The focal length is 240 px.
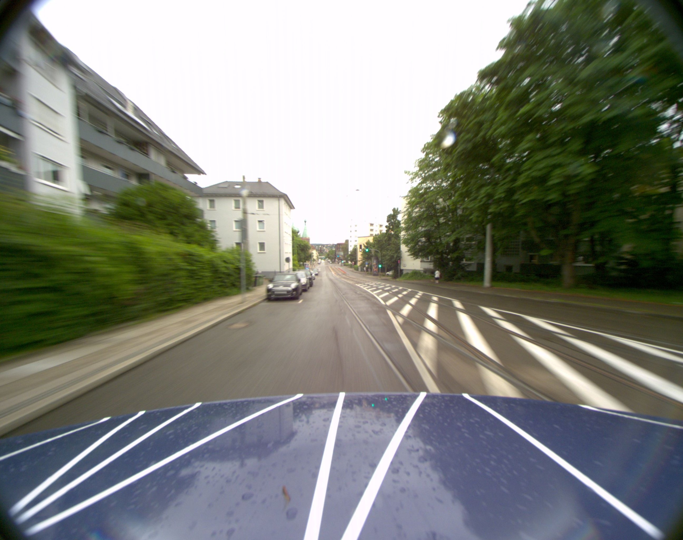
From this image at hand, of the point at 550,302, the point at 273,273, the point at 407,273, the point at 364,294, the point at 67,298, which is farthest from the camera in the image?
the point at 407,273

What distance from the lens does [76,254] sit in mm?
5001

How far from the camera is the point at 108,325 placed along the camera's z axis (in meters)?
6.11

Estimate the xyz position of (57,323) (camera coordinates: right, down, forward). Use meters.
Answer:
(-5.62, 1.01, 4.72)

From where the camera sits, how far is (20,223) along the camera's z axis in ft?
13.4

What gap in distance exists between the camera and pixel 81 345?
5154mm

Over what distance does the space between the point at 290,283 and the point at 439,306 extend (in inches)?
300

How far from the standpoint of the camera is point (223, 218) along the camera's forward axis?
1414 inches

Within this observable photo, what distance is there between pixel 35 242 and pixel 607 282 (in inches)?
1197

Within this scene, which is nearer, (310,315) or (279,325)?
(279,325)

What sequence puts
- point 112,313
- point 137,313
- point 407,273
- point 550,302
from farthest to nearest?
point 407,273 > point 550,302 > point 137,313 > point 112,313

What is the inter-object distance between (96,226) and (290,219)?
128 feet

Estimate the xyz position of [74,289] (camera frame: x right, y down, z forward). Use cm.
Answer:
(-562, 34, 503)

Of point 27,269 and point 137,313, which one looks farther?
point 137,313

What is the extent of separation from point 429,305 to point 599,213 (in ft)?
32.9

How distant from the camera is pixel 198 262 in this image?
972 cm

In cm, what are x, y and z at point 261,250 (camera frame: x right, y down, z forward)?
(-1268, -347, 3737)

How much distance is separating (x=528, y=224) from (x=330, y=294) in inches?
614

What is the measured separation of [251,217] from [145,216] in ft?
75.9

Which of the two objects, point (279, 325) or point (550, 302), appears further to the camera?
point (550, 302)

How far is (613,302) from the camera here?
11.3 meters

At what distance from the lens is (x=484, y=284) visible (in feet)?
72.0

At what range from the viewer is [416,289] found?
67.1 feet
